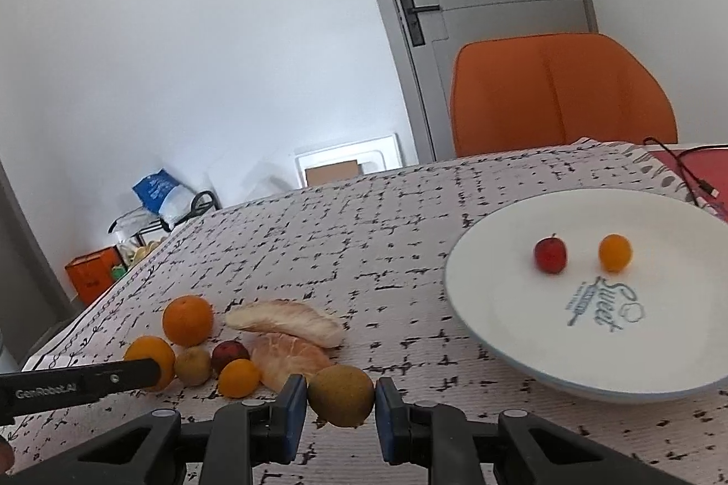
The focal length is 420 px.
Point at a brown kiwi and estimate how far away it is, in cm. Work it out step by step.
Position in the image: (341, 395)
Edges: (341, 364), (341, 427)
Size in the image = 427 - 364 = 63 px
Physical size: about 2.0 cm
Distance = focal length * physical size / size in the image = 420 * 2.0 / 63 = 13.3 cm
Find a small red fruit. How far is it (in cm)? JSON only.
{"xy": [549, 253], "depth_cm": 24.8}
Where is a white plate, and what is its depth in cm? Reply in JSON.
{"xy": [509, 309], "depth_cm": 23.5}
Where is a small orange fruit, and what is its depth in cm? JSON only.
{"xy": [615, 252], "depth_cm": 22.7}
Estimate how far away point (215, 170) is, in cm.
191.8
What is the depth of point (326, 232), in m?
0.42
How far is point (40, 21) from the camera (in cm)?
151.9
